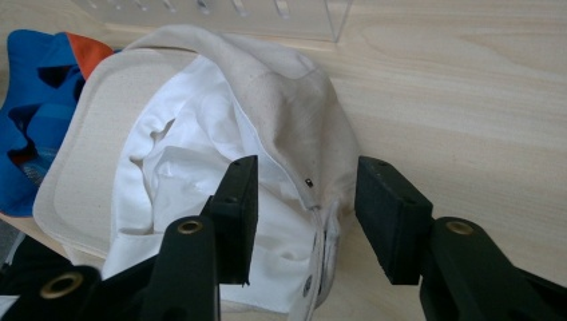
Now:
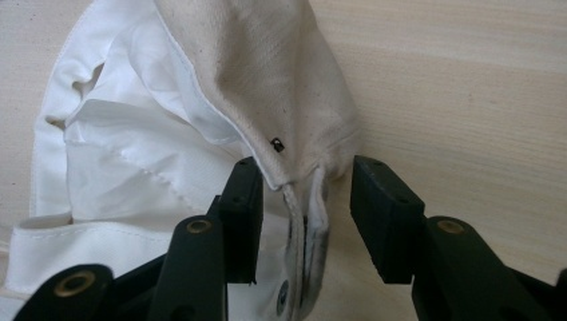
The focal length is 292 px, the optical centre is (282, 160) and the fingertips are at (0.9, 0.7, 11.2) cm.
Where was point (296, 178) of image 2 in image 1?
[320, 206]
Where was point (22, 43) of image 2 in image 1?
[118, 102]
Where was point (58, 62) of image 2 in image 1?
[141, 116]
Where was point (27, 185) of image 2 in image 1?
[108, 207]
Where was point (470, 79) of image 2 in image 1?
[453, 144]
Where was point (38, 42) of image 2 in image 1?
[129, 102]
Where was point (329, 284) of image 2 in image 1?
[341, 303]
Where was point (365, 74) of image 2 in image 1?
[373, 136]
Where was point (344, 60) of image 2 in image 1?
[357, 126]
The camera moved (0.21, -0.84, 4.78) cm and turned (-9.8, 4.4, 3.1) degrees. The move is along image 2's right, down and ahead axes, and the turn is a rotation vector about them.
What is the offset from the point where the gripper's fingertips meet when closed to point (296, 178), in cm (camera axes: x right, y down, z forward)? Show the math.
In image 1: (320, 206)
Lens distortion: small
Without the rotation = (320, 206) rotated by (9.8, -4.4, -3.1) degrees = (298, 154)
Parallax in y = 154 - 178 = -24 px
Pixels from centre = 154 - 160 = -6 px
Depth = (focal length * move down - pixels from centre * move ahead) / parallax = (292 * (-0.84) - (-6) * 4.78) / (-24) = (-245.28 - (-28.68)) / (-24) = -216.6 / (-24) = 9.0 cm
Right of the camera = (x - centre x) * depth / focal length = (296 - 282) * 9.0 / 292 = 0.4 cm
Down from the camera = (y - centre y) * depth / focal length = (178 - 160) * 9.0 / 292 = 0.6 cm
From the fingertips = (right, down, depth) - fingertips = (0.4, 0.6, 9.0) - (0.9, 0.7, 11.2) = (-0.5, -0.1, -2.2) cm
Between the fingers? yes
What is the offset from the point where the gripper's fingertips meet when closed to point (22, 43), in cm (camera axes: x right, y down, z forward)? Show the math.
In image 1: (118, 102)
Lens distortion: small
Without the rotation = (118, 102) rotated by (9.8, -4.4, -3.1) degrees = (73, 54)
Parallax in x = 73 - 22 = 51 px
Pixels from centre = 73 - 282 = -209 px
Depth = (focal length * move right - pixels from centre * move ahead) / parallax = (292 * 0.21 - (-209) * 4.78) / 51 = (61.32 - (-999.02)) / 51 = 1060.34 / 51 = 20.8 cm
Right of the camera ~ -18.8 cm
Down from the camera ~ -8.4 cm
From the fingertips = (right, down, depth) - fingertips = (-18.8, -8.4, 20.8) - (0.9, 0.7, 11.2) = (-19.7, -9.1, 9.6) cm
Between the fingers? no
